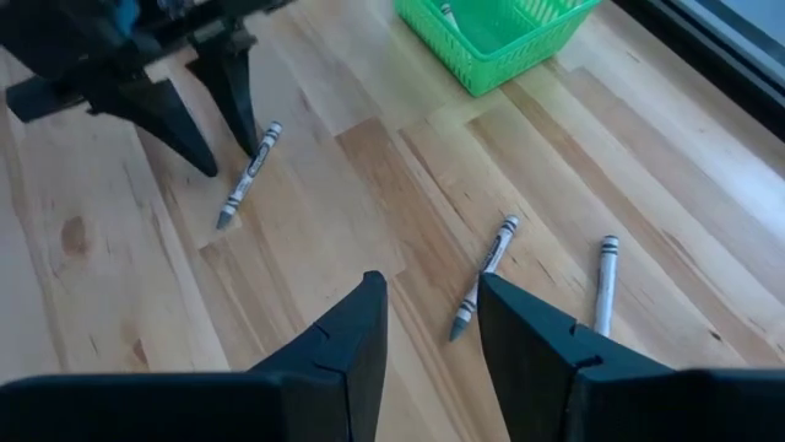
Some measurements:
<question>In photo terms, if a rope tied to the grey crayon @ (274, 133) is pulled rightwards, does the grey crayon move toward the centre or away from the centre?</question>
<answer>toward the centre</answer>
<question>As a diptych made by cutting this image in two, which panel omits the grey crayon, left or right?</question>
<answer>right</answer>
